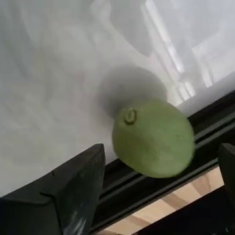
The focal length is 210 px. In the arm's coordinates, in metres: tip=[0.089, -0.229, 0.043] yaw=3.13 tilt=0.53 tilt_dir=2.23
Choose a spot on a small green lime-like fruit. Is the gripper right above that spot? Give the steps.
Small green lime-like fruit: at (152, 137)
Going straight down, the gripper lands at: (150, 131)
Offset right in the picture ~ 0.000 m
Offset up in the picture ~ -0.003 m
Picture right, in the arm's axes = (cos(yaw), sin(yaw)) = (cos(3.13), sin(3.13)) = (-1.000, 0.012)
Picture up, in the arm's axes = (-sin(yaw), cos(yaw)) = (-0.012, -1.000)
Move = offset right * picture right + offset up * picture up = 0.000 * (-1.000, 0.012) + (-0.003) * (-0.012, -1.000) = (0.000, 0.003) m
Goal = tip + move = (0.089, -0.229) + (0.000, 0.003) = (0.089, -0.226) m
Distance to move = sqrt(0.000**2 + 0.003**2) = 0.003 m
Lined up (within 0.02 m)? 0.003 < 0.02, so yes
